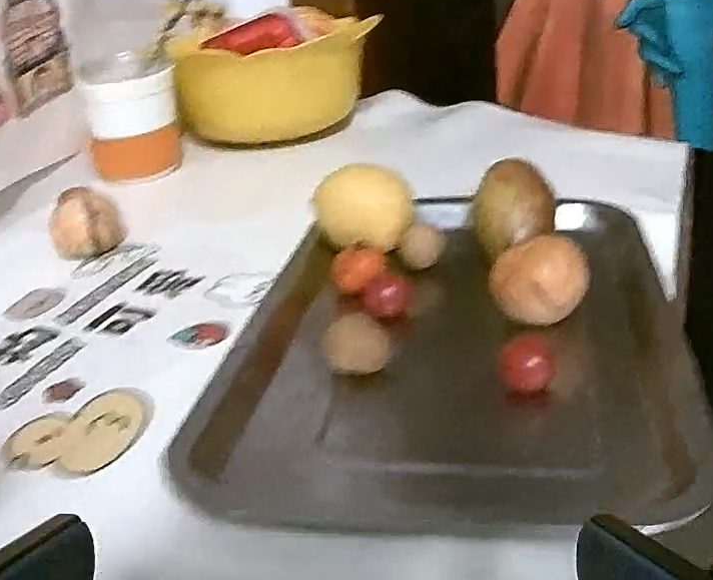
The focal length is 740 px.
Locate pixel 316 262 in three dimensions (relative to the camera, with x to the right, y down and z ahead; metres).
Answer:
(-0.023, -0.016, 0.434)

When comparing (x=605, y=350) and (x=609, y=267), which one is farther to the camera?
(x=609, y=267)

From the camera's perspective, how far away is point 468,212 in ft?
1.591

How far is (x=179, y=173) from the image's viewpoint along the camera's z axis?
64.0cm

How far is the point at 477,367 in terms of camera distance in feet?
1.108

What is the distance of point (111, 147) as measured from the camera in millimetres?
607

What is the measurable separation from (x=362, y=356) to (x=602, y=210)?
0.216 m

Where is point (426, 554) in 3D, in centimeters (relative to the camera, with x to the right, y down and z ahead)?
(2.4, 8.9, 24.1)

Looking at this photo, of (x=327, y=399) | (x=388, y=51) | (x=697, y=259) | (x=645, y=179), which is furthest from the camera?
(x=697, y=259)

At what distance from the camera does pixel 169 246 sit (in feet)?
1.632

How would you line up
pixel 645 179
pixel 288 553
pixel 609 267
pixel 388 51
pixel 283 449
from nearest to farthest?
pixel 288 553 → pixel 283 449 → pixel 609 267 → pixel 645 179 → pixel 388 51

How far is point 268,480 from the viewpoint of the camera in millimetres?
277

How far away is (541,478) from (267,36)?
19.50 inches

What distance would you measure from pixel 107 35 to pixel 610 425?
1.847ft

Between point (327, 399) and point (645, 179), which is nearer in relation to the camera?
point (327, 399)

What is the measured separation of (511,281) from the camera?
0.349 meters

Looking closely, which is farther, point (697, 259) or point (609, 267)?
point (697, 259)

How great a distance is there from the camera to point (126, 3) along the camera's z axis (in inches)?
25.79

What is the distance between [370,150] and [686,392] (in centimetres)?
43.0

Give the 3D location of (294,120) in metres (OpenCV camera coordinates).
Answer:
(-0.054, -0.152, 0.660)

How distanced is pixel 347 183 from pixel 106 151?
27.8cm

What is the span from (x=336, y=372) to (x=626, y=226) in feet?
0.696

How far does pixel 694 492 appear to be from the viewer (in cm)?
22.2
